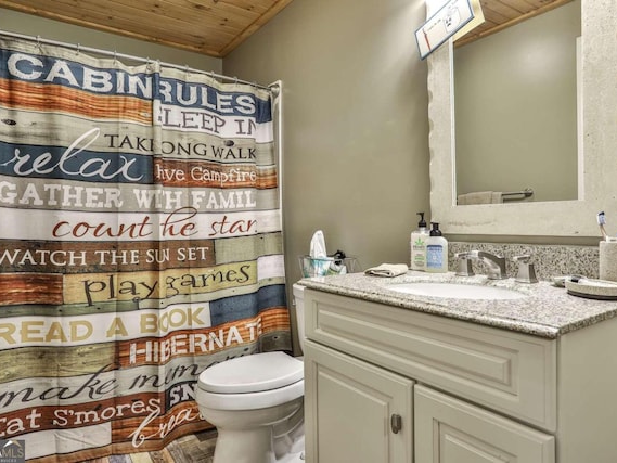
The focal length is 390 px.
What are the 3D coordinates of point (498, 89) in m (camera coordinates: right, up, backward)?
(0.64, 0.48, -1.34)

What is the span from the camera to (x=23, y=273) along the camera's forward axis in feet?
5.53

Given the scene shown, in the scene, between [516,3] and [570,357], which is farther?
[516,3]

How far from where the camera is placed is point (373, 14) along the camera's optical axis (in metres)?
1.75

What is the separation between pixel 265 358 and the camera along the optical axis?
1845mm

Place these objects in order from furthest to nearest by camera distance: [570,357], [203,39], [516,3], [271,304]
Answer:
[203,39] → [271,304] → [516,3] → [570,357]

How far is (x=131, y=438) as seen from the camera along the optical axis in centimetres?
189

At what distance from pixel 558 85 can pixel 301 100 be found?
132 centimetres

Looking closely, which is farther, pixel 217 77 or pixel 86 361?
pixel 217 77

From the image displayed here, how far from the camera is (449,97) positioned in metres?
1.45

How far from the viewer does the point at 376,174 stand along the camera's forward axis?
5.78ft

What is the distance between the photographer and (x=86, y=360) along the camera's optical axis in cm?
180

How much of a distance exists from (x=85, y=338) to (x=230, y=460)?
87cm

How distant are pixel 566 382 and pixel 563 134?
78cm

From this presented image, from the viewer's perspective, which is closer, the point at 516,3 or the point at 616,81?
the point at 616,81

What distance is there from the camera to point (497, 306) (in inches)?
33.4

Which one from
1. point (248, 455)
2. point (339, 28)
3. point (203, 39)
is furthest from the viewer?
point (203, 39)

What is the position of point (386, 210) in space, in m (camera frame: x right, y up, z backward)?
(0.34, 0.09, -1.72)

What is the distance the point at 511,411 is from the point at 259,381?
1.05m

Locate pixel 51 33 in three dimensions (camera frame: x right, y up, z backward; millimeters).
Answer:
(-1634, 1261, -2463)

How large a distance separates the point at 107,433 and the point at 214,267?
93 cm

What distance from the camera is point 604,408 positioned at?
799 millimetres

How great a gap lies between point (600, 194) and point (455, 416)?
733 millimetres
